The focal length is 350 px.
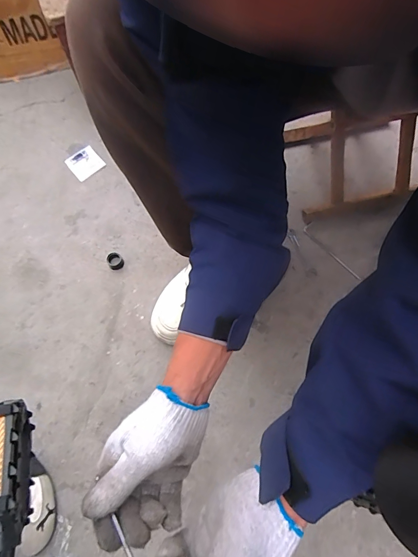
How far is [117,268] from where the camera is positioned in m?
0.743

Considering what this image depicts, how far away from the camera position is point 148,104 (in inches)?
12.92

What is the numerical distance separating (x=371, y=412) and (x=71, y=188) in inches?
30.49

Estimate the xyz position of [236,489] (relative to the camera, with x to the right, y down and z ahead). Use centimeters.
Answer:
(2.4, 18.5, 30.6)

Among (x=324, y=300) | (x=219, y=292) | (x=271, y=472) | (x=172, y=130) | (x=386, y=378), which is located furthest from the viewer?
(x=324, y=300)

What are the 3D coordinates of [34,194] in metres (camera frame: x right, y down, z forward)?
(-0.402, -0.194, 0.805)

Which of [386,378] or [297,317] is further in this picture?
[297,317]

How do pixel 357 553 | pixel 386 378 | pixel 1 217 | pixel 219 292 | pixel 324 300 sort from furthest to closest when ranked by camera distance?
1. pixel 1 217
2. pixel 324 300
3. pixel 357 553
4. pixel 219 292
5. pixel 386 378

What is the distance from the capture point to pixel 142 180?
42.9 centimetres

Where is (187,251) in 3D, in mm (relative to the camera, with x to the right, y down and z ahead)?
(-33, -42, 546)

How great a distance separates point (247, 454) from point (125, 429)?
1.125ft

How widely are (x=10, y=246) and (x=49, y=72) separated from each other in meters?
0.483

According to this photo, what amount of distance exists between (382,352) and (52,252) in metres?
0.695

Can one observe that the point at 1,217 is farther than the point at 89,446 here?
Yes

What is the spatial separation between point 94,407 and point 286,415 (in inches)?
17.20

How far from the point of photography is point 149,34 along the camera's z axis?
0.839 ft

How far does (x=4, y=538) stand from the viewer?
0.220m

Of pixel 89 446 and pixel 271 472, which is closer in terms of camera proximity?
pixel 271 472

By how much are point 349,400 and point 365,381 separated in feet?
0.064

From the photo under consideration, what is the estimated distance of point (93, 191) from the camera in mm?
813

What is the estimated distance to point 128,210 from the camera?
790mm

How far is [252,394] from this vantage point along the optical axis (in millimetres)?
657

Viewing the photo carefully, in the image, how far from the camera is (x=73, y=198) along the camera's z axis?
806 millimetres
